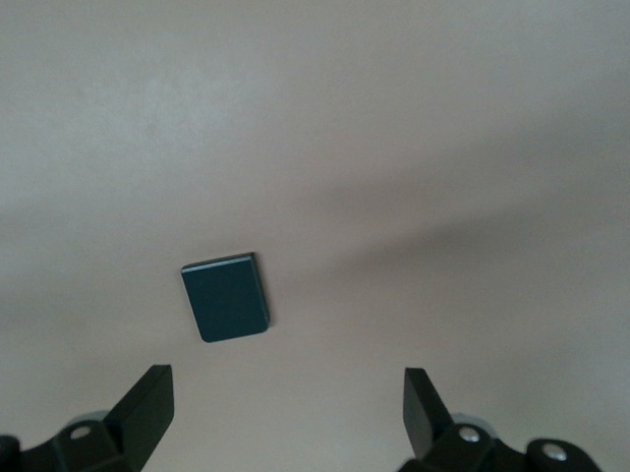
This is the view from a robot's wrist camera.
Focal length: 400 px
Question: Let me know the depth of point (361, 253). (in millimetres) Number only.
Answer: 401

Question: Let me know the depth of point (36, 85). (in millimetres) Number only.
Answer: 358

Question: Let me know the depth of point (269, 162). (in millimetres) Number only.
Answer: 377

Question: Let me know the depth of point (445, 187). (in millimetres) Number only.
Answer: 385

